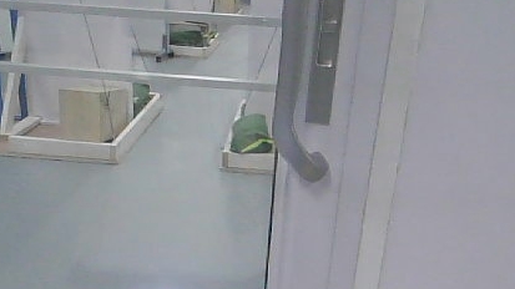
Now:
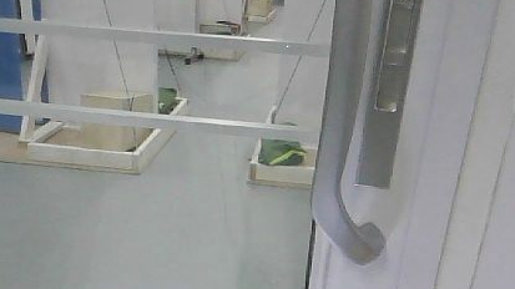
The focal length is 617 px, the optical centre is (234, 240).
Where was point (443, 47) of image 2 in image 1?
[362, 19]
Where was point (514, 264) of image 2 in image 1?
[422, 182]
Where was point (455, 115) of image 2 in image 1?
[373, 68]
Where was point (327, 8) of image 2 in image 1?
out of view
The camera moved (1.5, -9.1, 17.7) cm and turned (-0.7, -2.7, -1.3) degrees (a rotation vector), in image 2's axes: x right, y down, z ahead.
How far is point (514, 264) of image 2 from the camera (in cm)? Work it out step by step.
Match in image 1: (422, 182)
Lens distortion: small
With the camera's turn undone = (422, 182) rotated by (0.7, 2.7, 1.3) degrees = (456, 178)
Parallax in y = 178 - 264 = -86 px
Pixels from centre = 178 - 240 = -62 px
Depth = (focal length * move down - pixels from centre * move ahead) / parallax = (617 * (-9.1) - (-62) * 17.7) / (-86) = (-5614.7 - (-1097.4)) / (-86) = -4517.3 / (-86) = 52.5 cm
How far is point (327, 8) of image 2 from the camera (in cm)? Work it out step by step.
Match in image 1: out of view, so can't triangulate
Estimated depth: about 46.5 cm
